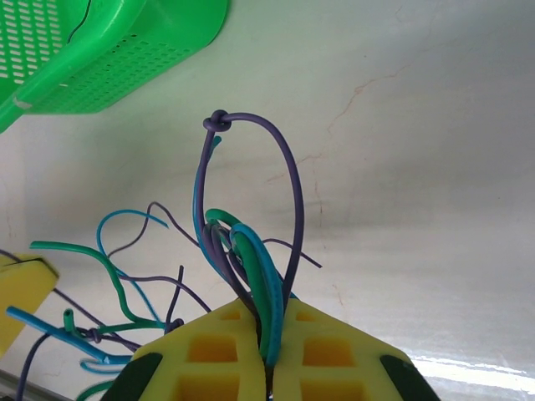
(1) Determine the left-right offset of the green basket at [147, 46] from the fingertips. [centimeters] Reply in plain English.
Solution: The off-center distance of the green basket at [147, 46] from the gripper centerline is 8.1cm to the left.
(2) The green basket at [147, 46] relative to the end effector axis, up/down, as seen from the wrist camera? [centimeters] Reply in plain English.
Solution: In the gripper's frame, the green basket at [147, 46] sits relative to its pointing line, up or down, at 6.7cm up.
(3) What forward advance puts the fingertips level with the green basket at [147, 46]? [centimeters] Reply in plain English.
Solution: Along the gripper's pointing direction, the green basket at [147, 46] lies ahead of the fingertips by 16.7cm.
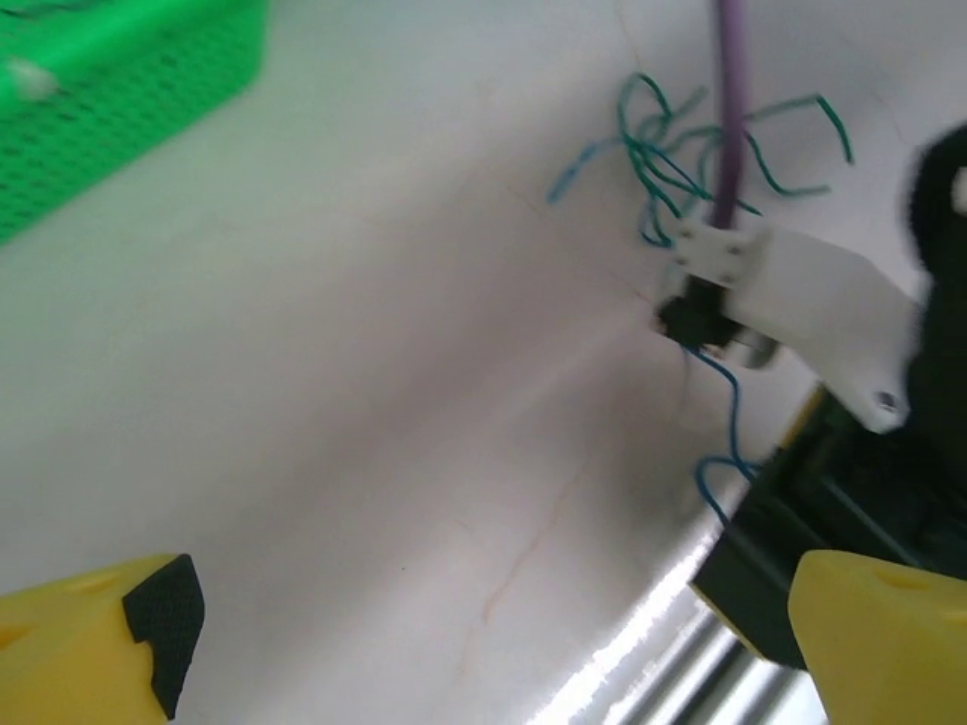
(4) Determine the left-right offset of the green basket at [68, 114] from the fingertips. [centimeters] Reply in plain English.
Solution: The off-center distance of the green basket at [68, 114] from the gripper centerline is 15.2cm to the left.
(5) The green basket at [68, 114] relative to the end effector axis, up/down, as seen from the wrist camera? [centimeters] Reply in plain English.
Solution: In the gripper's frame, the green basket at [68, 114] sits relative to its pointing line, up or down, at 6.1cm up.
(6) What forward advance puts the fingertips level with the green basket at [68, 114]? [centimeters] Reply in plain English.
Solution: Along the gripper's pointing direction, the green basket at [68, 114] lies ahead of the fingertips by 15.8cm.
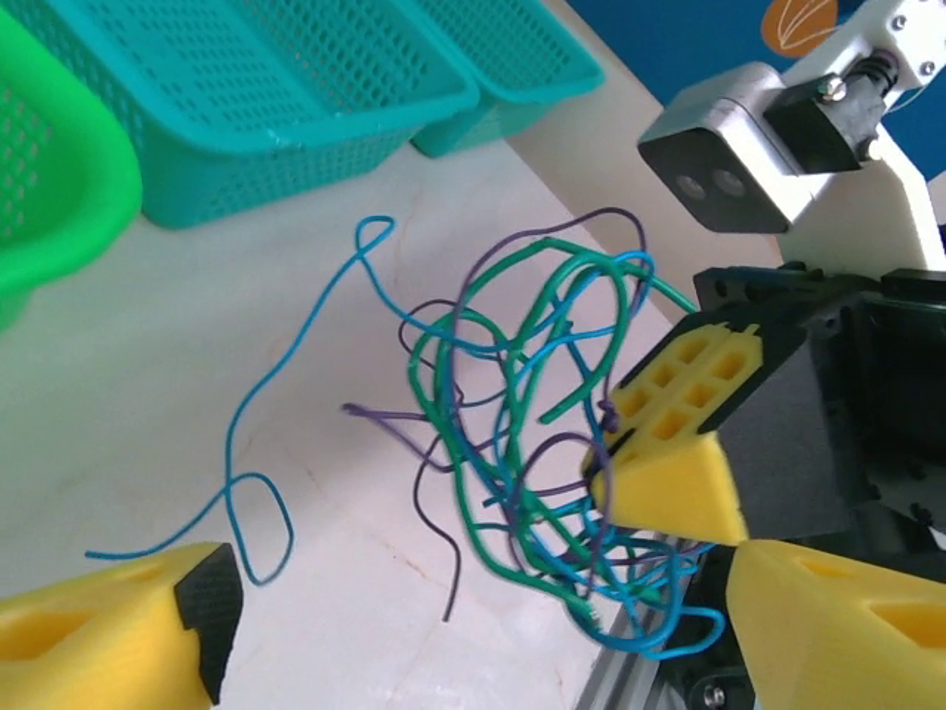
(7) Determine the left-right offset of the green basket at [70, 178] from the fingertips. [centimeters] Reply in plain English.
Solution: The off-center distance of the green basket at [70, 178] from the gripper centerline is 16.5cm to the left.
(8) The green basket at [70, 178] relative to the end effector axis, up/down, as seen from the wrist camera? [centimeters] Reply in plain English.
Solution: In the gripper's frame, the green basket at [70, 178] sits relative to its pointing line, up or down, at 3.6cm up.
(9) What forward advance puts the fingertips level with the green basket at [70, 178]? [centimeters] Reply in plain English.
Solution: Along the gripper's pointing direction, the green basket at [70, 178] lies ahead of the fingertips by 16.9cm.
